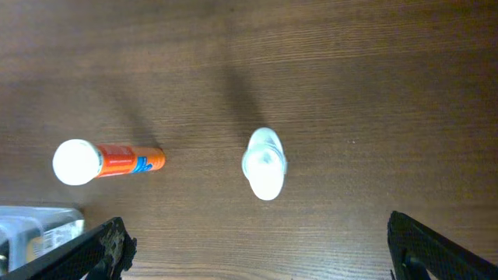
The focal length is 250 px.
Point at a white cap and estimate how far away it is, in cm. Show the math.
Position in the image: (76, 162)
Edges: (53, 162), (100, 162)
Size in the image = 100 − 53 = 47 px
True size ≈ 3.6 cm
Depth = focal length × true size / size in the image = 250 × 3.6 / 47 = 19.1 cm
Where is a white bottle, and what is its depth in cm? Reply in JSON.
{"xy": [263, 159], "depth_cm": 17.7}
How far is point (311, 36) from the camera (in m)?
0.314
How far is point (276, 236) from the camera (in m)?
0.304
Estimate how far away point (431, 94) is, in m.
0.298
